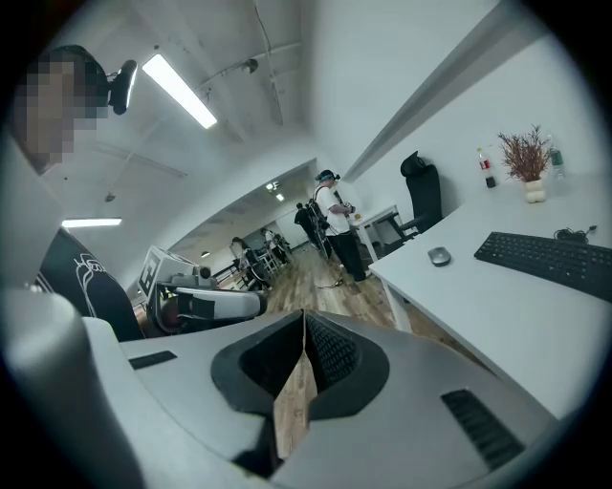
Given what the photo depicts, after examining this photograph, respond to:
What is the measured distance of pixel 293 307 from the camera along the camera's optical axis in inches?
83.27

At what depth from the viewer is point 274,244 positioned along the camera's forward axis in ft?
14.698

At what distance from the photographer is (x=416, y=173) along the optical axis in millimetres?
977

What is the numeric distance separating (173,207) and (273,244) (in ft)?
9.514

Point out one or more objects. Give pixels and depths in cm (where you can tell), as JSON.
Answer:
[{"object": "mouse", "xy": [438, 256], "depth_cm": 33.7}, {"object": "keyboard", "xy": [550, 261]}]

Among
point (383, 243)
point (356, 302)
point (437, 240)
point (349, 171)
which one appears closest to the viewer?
point (437, 240)

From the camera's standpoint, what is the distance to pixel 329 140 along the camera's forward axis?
6.824 ft

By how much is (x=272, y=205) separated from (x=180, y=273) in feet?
14.631

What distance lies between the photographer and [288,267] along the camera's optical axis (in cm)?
457.6

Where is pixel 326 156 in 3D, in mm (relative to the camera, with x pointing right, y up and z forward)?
(407, 1690, 2544)

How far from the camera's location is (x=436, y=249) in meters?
0.373

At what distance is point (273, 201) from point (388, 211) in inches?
137.35

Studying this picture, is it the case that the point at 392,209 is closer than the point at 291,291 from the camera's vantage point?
Yes

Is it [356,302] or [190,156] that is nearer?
[356,302]

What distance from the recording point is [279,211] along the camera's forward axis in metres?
4.420

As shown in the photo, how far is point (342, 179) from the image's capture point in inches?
98.98

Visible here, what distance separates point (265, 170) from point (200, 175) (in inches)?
57.94

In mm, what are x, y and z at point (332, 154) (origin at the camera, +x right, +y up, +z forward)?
(467, 1556, 2275)
